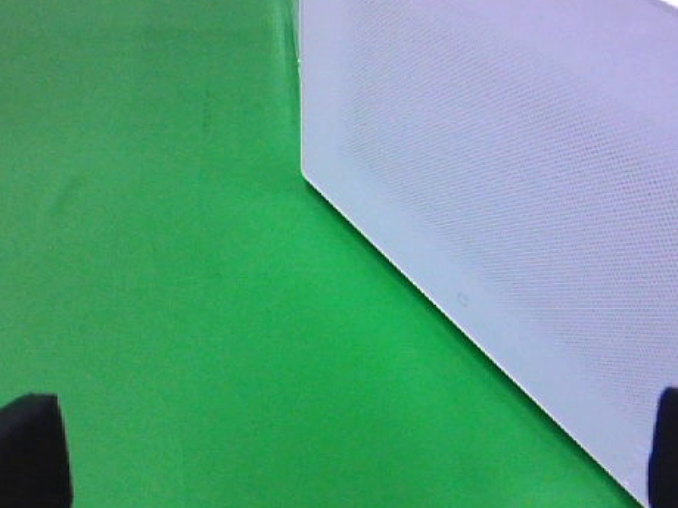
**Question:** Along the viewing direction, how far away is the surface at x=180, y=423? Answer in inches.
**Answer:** Estimated at 16.2 in.

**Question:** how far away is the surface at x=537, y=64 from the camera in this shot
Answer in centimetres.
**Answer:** Its depth is about 29.8 cm.

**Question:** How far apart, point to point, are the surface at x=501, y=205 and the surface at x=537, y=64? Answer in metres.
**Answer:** 0.079 m or so.

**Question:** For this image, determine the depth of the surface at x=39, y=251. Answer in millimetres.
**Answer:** It's about 497 mm away.

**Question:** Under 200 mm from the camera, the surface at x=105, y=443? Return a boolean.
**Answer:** false

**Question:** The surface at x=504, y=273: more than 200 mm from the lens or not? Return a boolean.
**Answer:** true

